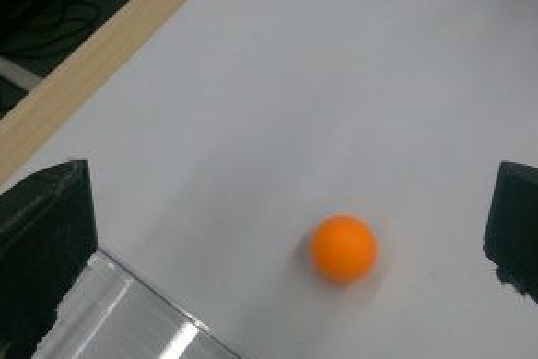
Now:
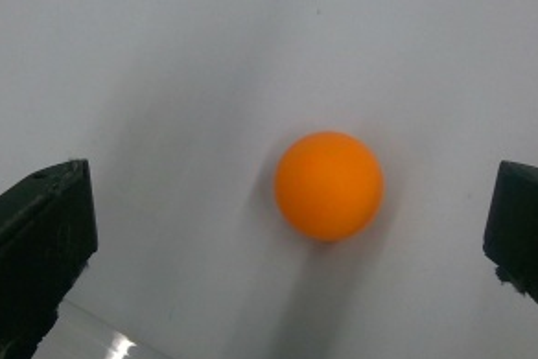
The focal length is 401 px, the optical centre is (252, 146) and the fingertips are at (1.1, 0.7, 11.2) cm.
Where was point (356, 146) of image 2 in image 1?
[361, 223]
